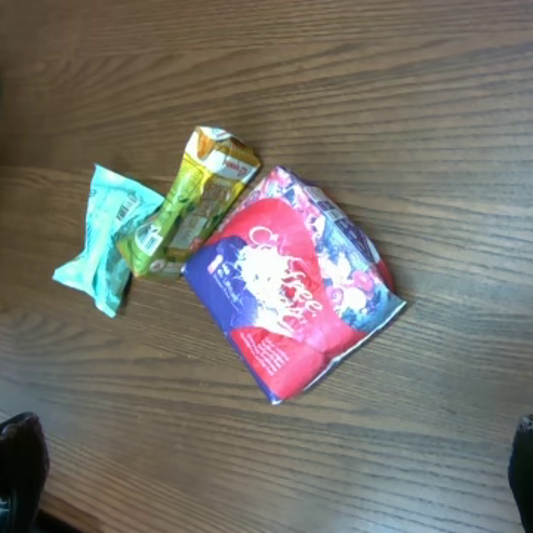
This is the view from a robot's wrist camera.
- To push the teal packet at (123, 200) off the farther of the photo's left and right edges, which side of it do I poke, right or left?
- Left.
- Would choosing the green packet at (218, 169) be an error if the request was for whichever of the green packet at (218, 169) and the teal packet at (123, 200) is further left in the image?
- Yes.
